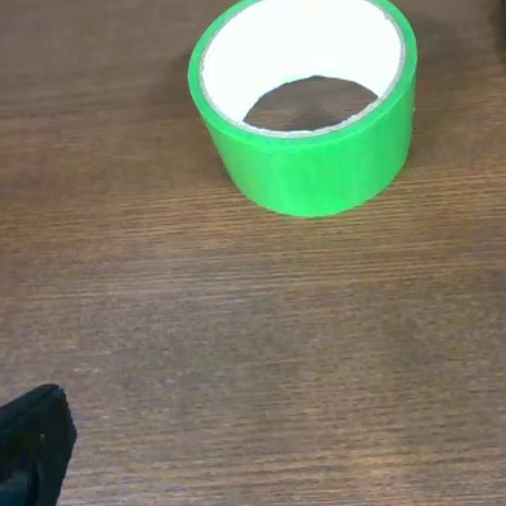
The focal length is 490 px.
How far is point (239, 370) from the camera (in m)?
0.185
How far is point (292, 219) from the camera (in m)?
0.212
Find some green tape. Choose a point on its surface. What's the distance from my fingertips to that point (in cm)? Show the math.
Where the fingertips would meet: at (310, 409), depth ≈ 9.5 cm
Green tape: at (308, 173), depth ≈ 18.3 cm
Forward = object depth - fingertip depth = 18.3 - 9.5 = 8.8 cm
Right of the fingertips ≈ -0.2 cm
Down from the fingertips ≈ -5.7 cm
Straight-line distance = √(forward² + right² + down²) = √(8.8² + (-0.2)² + (-5.7)²) = 10.5 cm
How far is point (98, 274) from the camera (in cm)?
21.1
